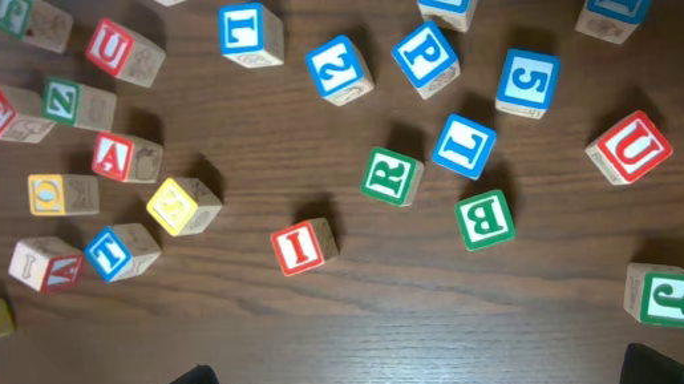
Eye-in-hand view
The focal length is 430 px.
* **the yellow-topped cube at pixel (182, 206) span across:** 4.2cm
